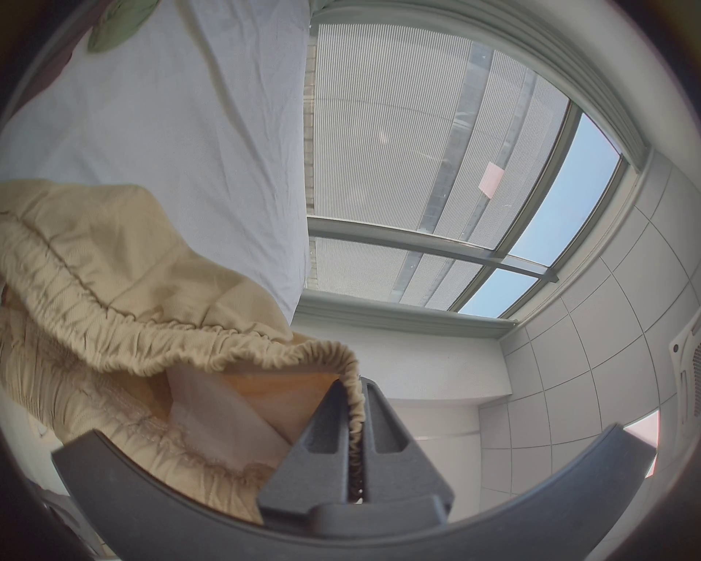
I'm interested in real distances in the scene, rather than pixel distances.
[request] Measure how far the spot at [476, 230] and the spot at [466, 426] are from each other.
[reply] 8.8 feet
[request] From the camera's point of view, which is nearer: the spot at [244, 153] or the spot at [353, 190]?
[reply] the spot at [244, 153]
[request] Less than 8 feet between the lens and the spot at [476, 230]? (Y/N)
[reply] Y
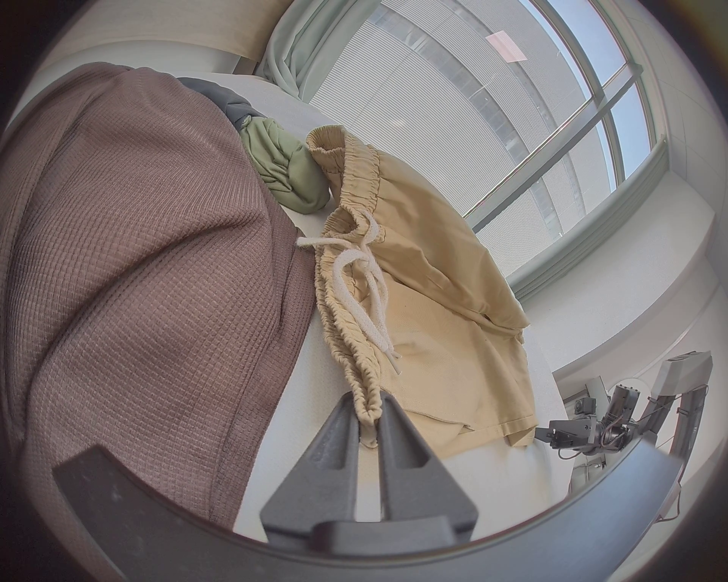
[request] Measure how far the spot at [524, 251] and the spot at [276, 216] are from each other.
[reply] 6.5 feet
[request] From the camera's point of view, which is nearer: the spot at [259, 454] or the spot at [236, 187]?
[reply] the spot at [259, 454]
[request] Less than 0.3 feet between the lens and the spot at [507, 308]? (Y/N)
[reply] N
